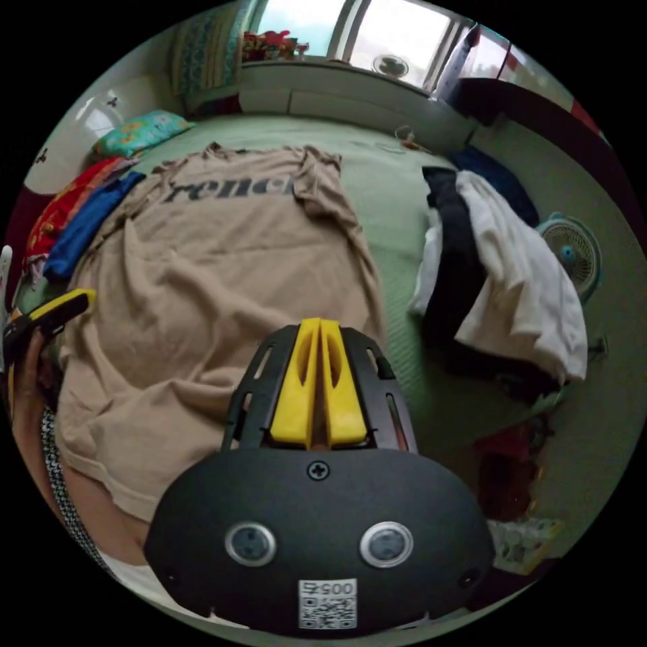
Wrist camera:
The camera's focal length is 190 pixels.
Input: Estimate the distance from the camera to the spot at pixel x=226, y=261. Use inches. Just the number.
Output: 8.2
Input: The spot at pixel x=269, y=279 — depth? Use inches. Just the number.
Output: 8.1
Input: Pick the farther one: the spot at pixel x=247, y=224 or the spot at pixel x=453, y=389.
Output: spot at pixel x=247, y=224
